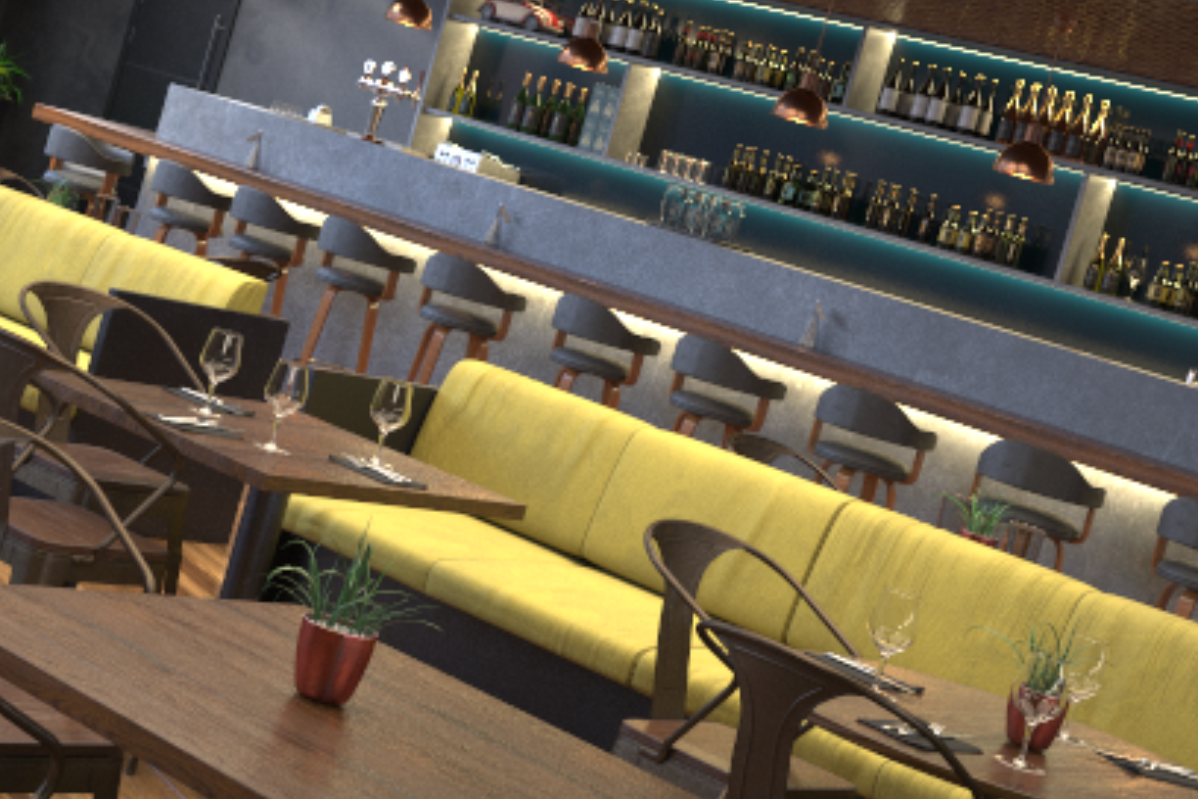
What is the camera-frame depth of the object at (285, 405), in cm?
608.9
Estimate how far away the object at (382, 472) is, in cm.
616.8
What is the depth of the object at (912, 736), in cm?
476.6
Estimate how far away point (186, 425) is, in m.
6.091
